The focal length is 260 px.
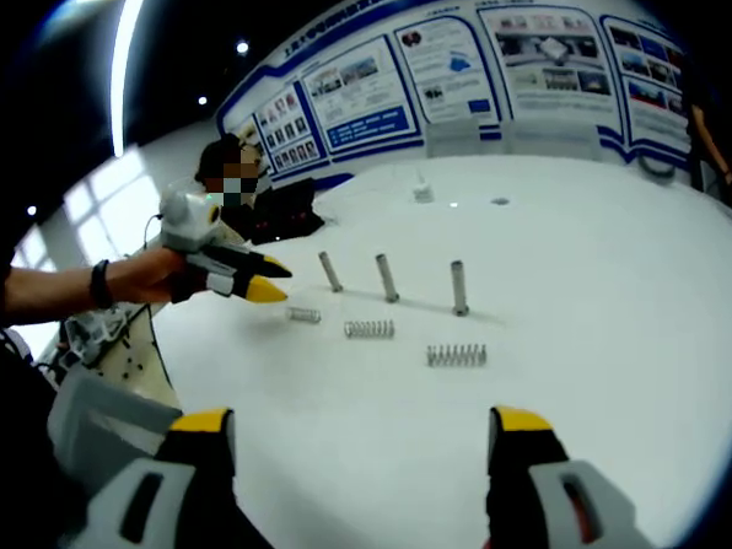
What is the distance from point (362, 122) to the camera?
2265 mm

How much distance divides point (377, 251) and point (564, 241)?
0.294 metres

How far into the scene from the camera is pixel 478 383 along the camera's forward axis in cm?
17.5

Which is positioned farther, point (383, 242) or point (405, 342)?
point (383, 242)

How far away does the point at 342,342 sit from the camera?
263mm

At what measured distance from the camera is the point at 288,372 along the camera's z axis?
245 mm

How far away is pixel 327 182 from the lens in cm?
305.6

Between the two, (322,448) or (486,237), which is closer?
(322,448)

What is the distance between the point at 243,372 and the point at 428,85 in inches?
91.58

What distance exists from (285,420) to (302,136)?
3240 mm

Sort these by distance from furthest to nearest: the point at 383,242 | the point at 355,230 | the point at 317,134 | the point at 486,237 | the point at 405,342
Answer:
1. the point at 317,134
2. the point at 355,230
3. the point at 383,242
4. the point at 486,237
5. the point at 405,342

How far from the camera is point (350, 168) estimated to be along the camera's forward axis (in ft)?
8.987

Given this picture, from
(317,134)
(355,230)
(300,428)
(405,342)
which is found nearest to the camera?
(300,428)

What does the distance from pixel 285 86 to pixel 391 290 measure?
3.270 m

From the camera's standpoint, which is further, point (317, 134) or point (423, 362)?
point (317, 134)

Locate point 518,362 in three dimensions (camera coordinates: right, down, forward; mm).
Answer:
(126, 71, 176)

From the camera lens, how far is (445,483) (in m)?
0.118

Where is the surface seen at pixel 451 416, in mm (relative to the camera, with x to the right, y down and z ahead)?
(63, 102, 159)

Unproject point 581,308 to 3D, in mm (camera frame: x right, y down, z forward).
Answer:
(216, 30, 190)

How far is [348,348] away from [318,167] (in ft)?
10.208

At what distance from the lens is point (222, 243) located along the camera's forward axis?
1.032 feet

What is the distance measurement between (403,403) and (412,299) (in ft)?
0.429

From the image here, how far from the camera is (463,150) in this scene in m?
1.674
